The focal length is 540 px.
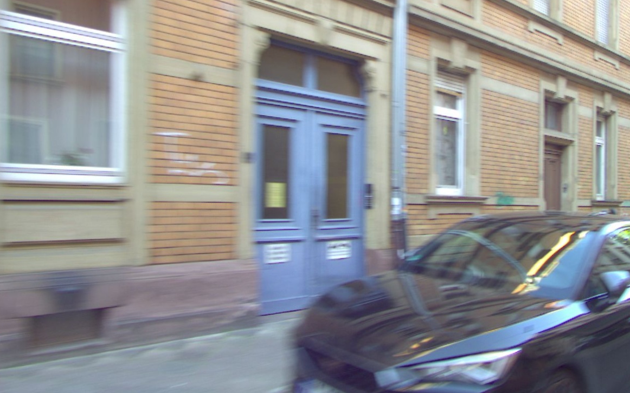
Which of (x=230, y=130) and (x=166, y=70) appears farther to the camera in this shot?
(x=230, y=130)

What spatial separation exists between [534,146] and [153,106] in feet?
25.2

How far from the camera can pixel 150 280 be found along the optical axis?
5370 mm

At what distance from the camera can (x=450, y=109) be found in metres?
9.06

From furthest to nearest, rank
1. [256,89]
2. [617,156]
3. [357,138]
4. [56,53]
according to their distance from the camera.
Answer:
[617,156] > [357,138] > [256,89] > [56,53]

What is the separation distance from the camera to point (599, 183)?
1329 centimetres

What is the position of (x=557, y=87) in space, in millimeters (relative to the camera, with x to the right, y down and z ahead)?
(4991, -2151, 10993)

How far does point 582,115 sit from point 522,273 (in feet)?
26.3

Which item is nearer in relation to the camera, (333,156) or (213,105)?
(213,105)

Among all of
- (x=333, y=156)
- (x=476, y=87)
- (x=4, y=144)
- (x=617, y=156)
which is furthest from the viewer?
(x=617, y=156)

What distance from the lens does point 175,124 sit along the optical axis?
5.66 meters

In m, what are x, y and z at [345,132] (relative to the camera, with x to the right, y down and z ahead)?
(0.43, -0.88, 7.60)

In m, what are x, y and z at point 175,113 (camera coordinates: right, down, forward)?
(-1.46, -0.83, 5.67)

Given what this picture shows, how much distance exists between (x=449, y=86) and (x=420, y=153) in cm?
150

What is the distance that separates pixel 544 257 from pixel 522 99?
17.9 ft

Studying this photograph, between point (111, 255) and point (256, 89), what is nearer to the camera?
point (111, 255)

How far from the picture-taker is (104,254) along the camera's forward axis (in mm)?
5192

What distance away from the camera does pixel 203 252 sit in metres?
5.85

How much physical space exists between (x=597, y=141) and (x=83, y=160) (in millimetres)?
11083

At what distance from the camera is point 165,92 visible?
18.5ft

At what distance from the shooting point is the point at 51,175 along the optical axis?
5077 millimetres

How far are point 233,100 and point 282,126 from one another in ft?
2.97

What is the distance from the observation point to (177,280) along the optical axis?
552 cm
